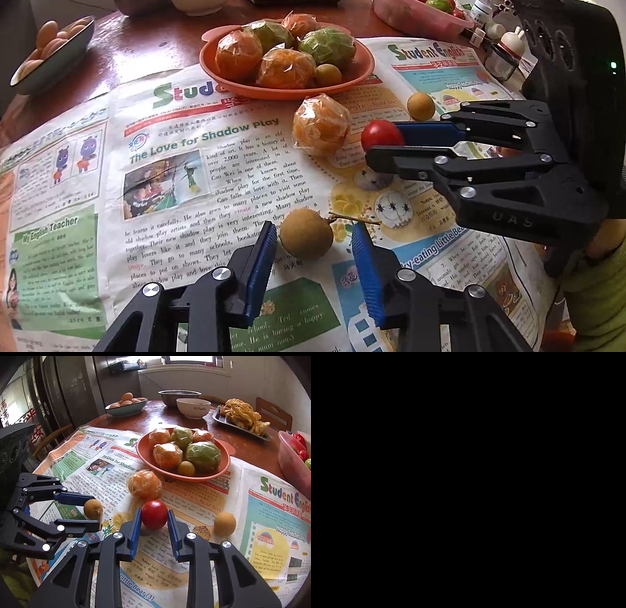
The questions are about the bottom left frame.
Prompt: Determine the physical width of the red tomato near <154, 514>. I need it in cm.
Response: 2.7 cm

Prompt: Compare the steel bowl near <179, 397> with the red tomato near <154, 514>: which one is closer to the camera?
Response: the red tomato

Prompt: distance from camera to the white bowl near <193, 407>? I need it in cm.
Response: 27.4 cm

